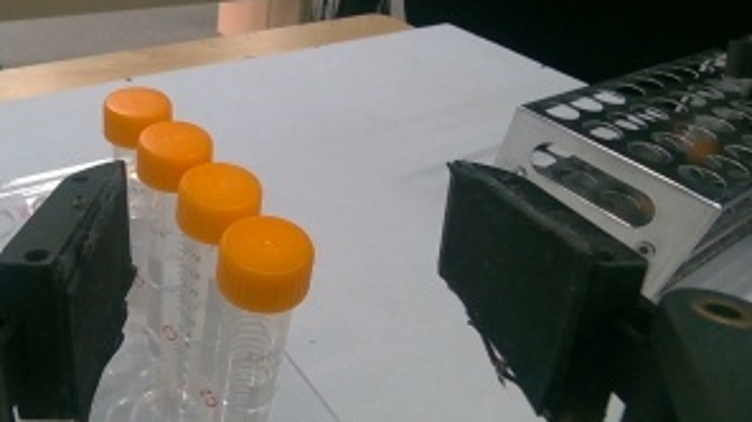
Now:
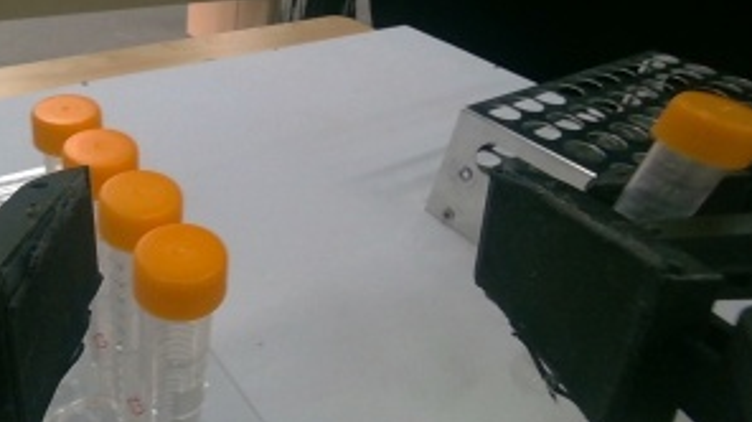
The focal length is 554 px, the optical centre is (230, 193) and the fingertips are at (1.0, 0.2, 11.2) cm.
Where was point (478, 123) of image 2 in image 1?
[535, 122]
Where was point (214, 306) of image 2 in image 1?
[300, 299]
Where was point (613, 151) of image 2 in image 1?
[680, 152]
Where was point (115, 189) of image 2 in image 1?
[195, 180]
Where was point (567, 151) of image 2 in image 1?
[630, 151]
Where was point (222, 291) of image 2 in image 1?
[306, 284]
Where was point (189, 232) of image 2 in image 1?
[274, 224]
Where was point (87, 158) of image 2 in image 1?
[162, 150]
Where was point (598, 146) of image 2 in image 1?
[662, 146]
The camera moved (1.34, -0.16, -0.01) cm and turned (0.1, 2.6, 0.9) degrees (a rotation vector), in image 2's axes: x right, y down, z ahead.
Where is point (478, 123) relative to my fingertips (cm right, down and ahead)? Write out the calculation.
In image 1: (535, 122)
Lens distortion: small
With the camera's turn undone = (535, 122) rotated by (-0.1, -2.6, -0.9) degrees = (502, 120)
Disparity in x = 502 - 478 = 24 px
Pixels from centre = 502 - 230 = 272 px
Depth = (focal length * move right - pixels from centre * move ahead) / disparity = (554 * 1.34 - 272 * (-0.01)) / 24 = (742.36 - (-2.72)) / 24 = 745.08 / 24 = 31.0 cm
Right of the camera = (x - centre x) * depth / focal length = (478 - 230) * 31.0 / 554 = 13.9 cm
Down from the camera = (y - centre y) * depth / focal length = (123 - 193) * 31.0 / 554 = -3.9 cm
Offset = (right, down, depth) - fingertips = (13.9, -3.9, 31.0) - (1.0, 0.2, 11.2) = (12.9, -4.1, 19.8) cm
Between the fingers? no
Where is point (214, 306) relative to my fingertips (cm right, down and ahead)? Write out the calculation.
In image 1: (300, 299)
Lens distortion: small
With the camera's turn undone = (300, 299) rotated by (-0.1, -2.6, -0.9) degrees = (276, 299)
Disparity in x = 276 - 214 = 62 px
Pixels from centre = 276 - 230 = 46 px
Depth = (focal length * move right - pixels from centre * move ahead) / disparity = (554 * 1.34 - 46 * (-0.01)) / 62 = (742.36 - (-0.46)) / 62 = 742.82 / 62 = 12.0 cm
Right of the camera = (x - centre x) * depth / focal length = (214 - 230) * 12.0 / 554 = -0.3 cm
Down from the camera = (y - centre y) * depth / focal length = (306 - 193) * 12.0 / 554 = 2.4 cm
Offset = (right, down, depth) - fingertips = (-0.3, 2.4, 12.0) - (1.0, 0.2, 11.2) = (-1.3, 2.2, 0.8) cm
Between the fingers? no
